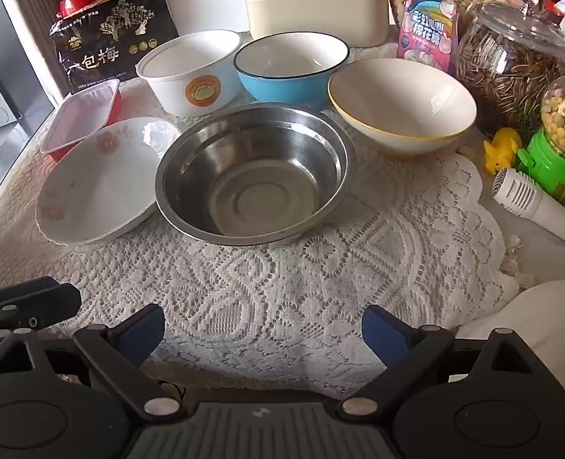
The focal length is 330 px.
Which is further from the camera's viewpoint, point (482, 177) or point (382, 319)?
point (482, 177)

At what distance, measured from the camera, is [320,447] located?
4.6cm

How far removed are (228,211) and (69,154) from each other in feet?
0.770

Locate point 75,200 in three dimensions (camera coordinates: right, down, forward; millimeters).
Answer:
(-246, -35, 346)

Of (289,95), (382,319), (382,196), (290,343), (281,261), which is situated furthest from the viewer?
(289,95)

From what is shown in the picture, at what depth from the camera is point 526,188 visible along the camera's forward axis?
0.260 meters

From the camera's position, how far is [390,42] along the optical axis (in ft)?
1.651

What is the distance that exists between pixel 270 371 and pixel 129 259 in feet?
0.565

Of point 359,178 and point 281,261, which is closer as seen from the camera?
point 281,261

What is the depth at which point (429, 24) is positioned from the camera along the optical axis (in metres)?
0.386

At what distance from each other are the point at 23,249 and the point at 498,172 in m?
0.567

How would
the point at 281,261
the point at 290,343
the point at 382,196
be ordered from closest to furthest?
the point at 290,343
the point at 281,261
the point at 382,196

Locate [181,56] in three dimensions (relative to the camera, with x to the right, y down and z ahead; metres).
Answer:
(-0.149, -0.262, 0.444)

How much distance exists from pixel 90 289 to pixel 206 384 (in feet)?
0.495

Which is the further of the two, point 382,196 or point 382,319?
point 382,196

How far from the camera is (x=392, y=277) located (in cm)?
26.4

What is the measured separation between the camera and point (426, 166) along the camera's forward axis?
331mm

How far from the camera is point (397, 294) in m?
0.254

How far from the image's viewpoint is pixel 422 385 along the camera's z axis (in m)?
0.067

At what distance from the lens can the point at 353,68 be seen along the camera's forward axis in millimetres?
345

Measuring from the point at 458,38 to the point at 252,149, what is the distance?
32.3 centimetres

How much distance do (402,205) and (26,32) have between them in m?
1.740

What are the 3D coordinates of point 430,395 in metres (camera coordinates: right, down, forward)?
(0.030, 0.033, 0.057)
